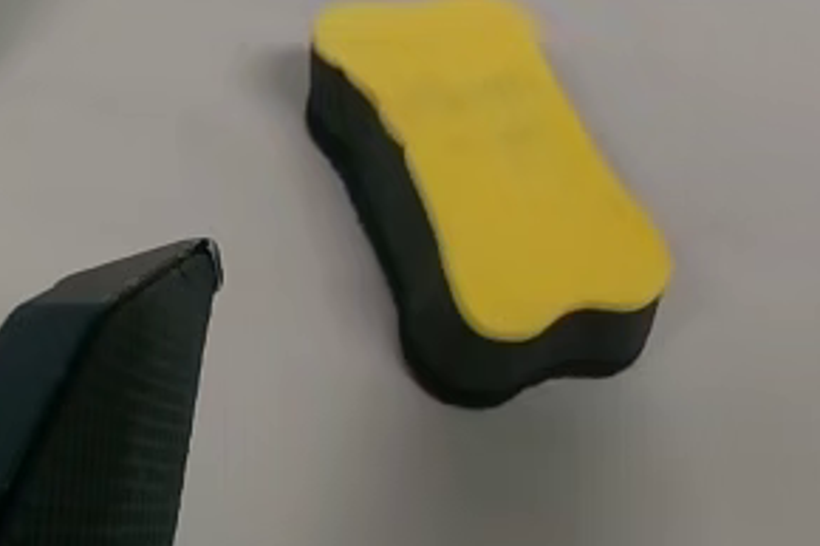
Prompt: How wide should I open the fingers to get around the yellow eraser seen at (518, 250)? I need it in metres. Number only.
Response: 0.035

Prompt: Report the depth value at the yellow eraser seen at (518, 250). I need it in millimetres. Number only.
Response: 150

